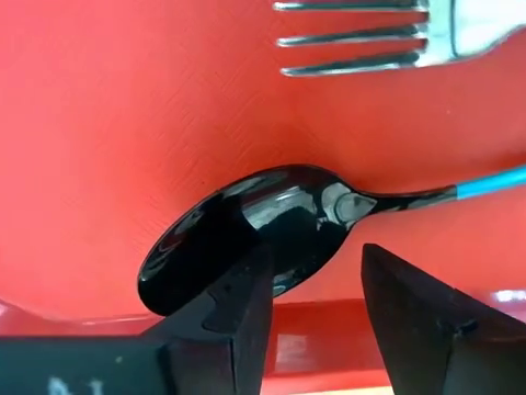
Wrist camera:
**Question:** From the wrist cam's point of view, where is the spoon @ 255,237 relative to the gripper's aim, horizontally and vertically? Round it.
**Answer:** 2 centimeters left and 1 centimeter up in the gripper frame.

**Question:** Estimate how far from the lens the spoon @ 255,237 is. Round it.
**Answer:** Estimated at 10 centimeters.

